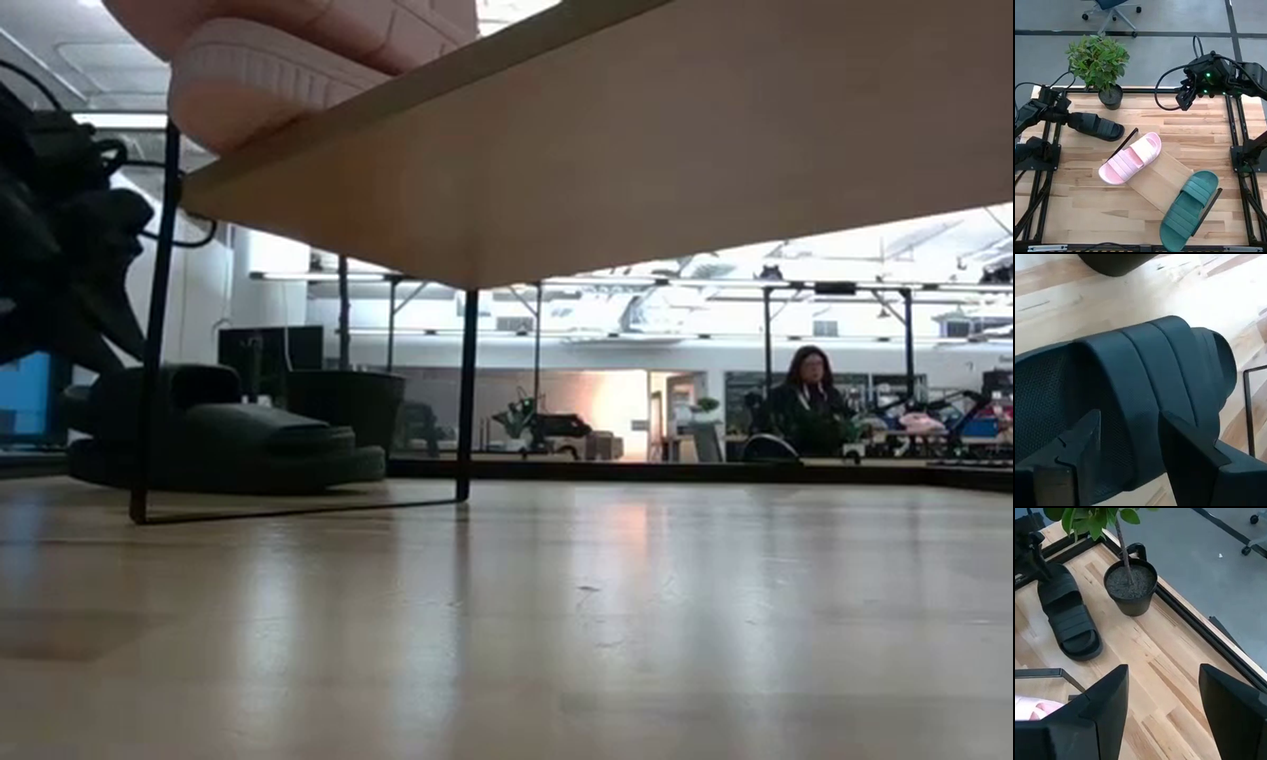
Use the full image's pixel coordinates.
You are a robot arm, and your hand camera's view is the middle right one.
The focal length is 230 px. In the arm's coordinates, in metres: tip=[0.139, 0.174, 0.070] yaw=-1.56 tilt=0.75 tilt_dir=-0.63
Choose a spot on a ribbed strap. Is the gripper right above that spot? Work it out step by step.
Ribbed strap: pixel (1128, 394)
Where the gripper would land: (1129, 421)
Gap right in the picture ≈ -0.001 m
Gap up in the picture ≈ 0.014 m
Picture right, in the arm's axes = (cos(yaw), sin(yaw)) = (cos(-1.56), sin(-1.56)) = (0.011, -1.000)
Picture up, in the arm's axes = (-sin(yaw), cos(yaw)) = (1.000, 0.011)
Move = gap right * picture right + gap up * picture up = -0.001 * (0.011, -1.000) + 0.014 * (1.000, 0.011) = (0.014, 0.001) m
Goal = tip + move = (0.139, 0.174) + (0.014, 0.001) = (0.153, 0.175) m
Distance to move = sqrt(0.014^2 + 0.001^2) = 0.014 m
Lined up (within 0.02 m)? 0.014 < 0.02, so yes
